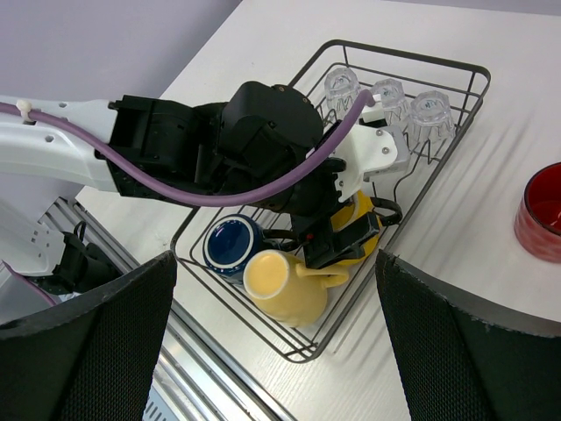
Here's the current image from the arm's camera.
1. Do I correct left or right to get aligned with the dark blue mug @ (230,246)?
left
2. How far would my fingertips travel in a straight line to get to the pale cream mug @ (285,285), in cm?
22.1 cm
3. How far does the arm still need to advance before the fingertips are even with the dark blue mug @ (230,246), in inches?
6.5 in
